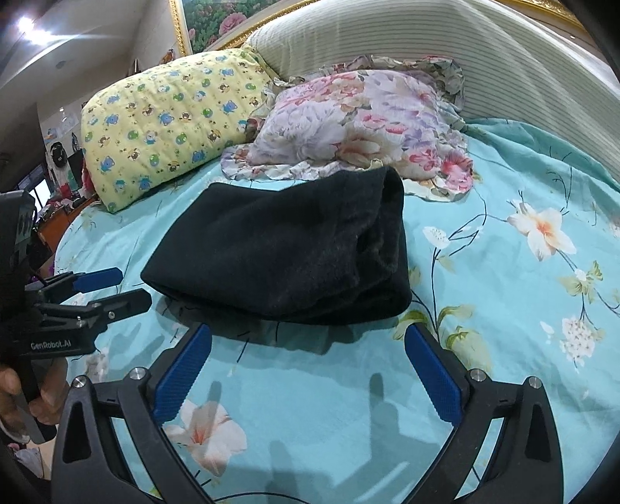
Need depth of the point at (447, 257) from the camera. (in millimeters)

The depth is 196 mm.

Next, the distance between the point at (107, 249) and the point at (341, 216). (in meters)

roughly 0.429 m

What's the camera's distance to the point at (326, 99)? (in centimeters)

Depth: 36.8 cm.

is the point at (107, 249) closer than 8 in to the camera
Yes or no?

No

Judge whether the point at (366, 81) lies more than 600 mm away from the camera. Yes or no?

No

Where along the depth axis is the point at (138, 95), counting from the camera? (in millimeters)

About 355 mm from the camera.

